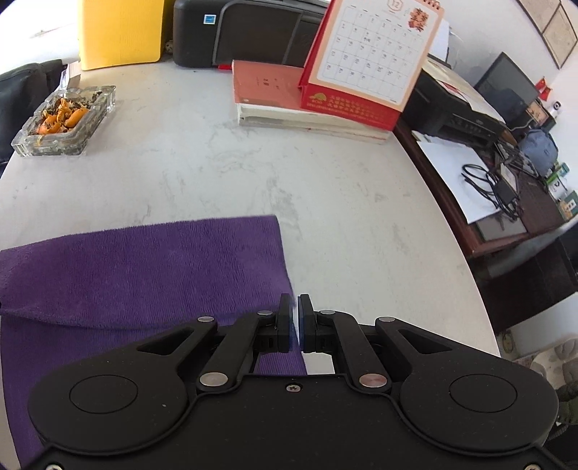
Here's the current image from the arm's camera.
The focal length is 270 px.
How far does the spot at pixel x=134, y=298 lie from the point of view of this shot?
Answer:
Roughly 0.200 metres
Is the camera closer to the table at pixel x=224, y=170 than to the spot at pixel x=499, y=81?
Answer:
Yes
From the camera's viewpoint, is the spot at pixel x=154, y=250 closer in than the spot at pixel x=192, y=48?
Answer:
Yes
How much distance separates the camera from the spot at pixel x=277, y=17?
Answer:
Roughly 0.340 metres
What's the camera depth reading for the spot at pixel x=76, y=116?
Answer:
Roughly 0.248 metres
